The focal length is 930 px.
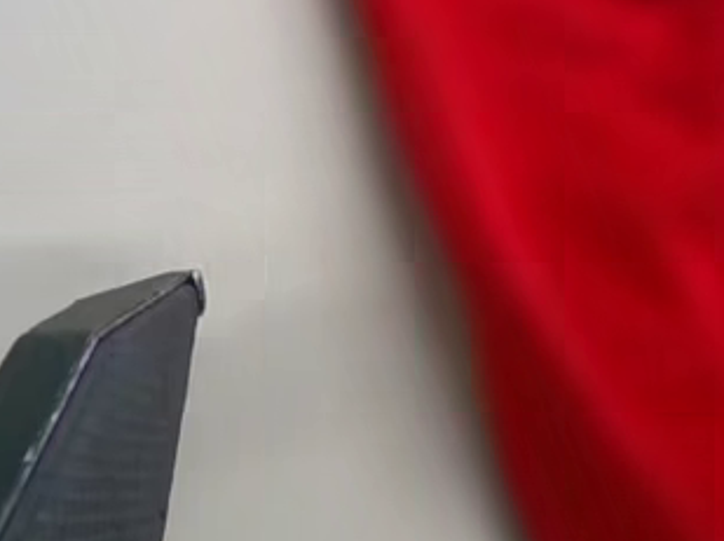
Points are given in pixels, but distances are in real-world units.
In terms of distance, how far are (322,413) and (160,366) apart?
0.029m

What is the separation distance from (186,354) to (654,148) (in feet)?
0.264

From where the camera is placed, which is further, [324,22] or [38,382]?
[324,22]

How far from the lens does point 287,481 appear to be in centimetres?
10.6

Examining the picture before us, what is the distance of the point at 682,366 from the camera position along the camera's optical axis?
0.383 ft

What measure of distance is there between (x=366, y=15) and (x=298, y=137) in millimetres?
25

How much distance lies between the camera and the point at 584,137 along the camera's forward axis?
0.135 metres

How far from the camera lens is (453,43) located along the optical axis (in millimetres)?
136

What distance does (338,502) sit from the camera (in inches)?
4.27

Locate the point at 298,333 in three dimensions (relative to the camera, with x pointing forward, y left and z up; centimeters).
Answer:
(11.6, 0.8, -0.8)

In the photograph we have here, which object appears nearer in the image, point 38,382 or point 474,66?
point 38,382

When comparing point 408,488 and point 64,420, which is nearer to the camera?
point 64,420

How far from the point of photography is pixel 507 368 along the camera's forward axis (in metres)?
0.113

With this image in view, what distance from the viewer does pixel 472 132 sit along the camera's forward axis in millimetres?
129

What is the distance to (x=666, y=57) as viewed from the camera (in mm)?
150

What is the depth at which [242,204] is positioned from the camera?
0.402 ft

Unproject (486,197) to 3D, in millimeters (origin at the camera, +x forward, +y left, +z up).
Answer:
(123, -17, 10)

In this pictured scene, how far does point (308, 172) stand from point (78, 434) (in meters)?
0.065

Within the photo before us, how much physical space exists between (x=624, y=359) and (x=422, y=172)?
0.038 m

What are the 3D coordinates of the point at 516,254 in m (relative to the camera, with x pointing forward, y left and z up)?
(0.118, -0.020, 0.002)
